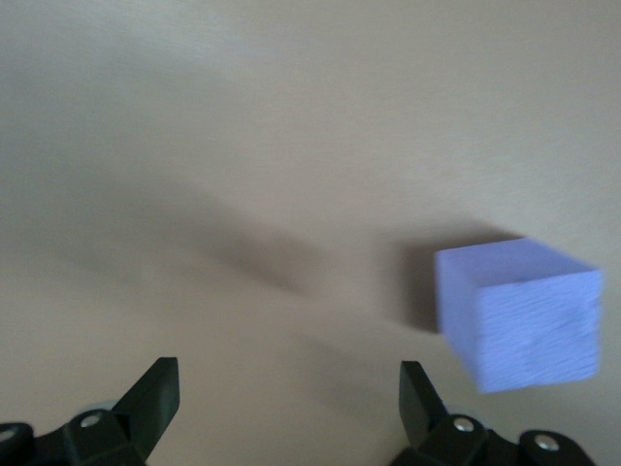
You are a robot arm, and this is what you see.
**How far above or below the gripper's pointing line is the purple-blue block @ (518,301) in the wrist camera image? I need it in centimetres. A rough figure will do. Format: JSON Count down as positive.**
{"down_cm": -3}

**Side offset from my fingertips to the purple-blue block @ (518,301)? I need it in centimetres. A rough figure will do. Format: JSON Use signs: + is right.**
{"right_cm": 11}

**depth from camera for the purple-blue block @ (518,301)
I need it in centimetres. A rough figure will do. Format: JSON**
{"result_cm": 18}

